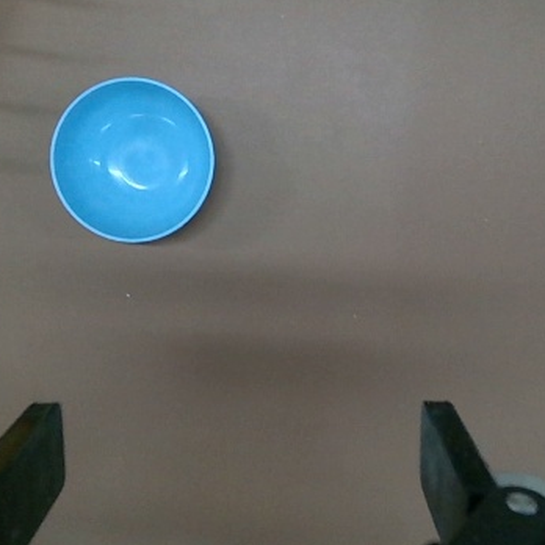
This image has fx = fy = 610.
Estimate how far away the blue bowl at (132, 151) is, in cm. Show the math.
Physical span: about 13.3 cm
Edges: (50, 160), (213, 160)
Apparent span = 213 - 50 = 163 px
Depth = focal length * physical span / apparent span = 610 * 13.3 / 163 = 49.8 cm
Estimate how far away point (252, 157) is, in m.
0.544
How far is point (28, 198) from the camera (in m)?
0.549
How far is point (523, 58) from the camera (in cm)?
53.7
